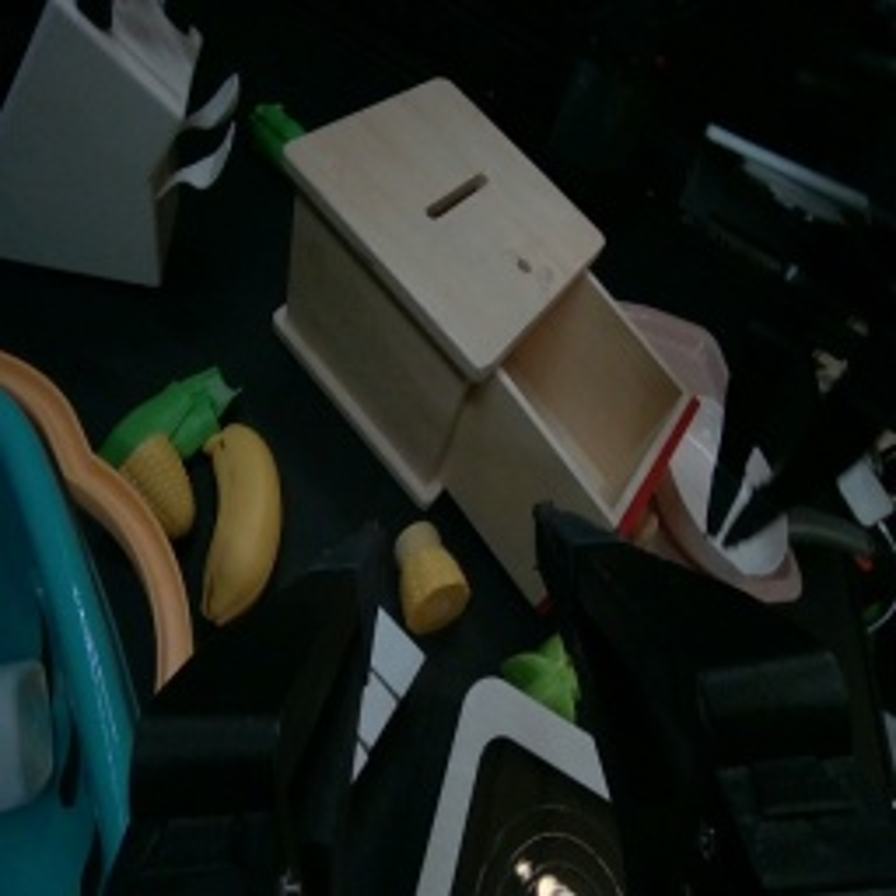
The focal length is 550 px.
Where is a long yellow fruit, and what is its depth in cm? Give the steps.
Location: (243, 547)
Endpoints: (215, 523), (281, 523)
Apparent span = 281 - 215 = 66 px
Actual span ≈ 3.3 cm
Distance = focal length × actual span / apparent span = 550 × 3.3 / 66 = 27.5 cm
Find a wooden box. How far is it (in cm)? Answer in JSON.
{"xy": [442, 292], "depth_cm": 27.9}
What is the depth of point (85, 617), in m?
0.147
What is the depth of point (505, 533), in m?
0.323
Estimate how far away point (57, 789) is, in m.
0.234
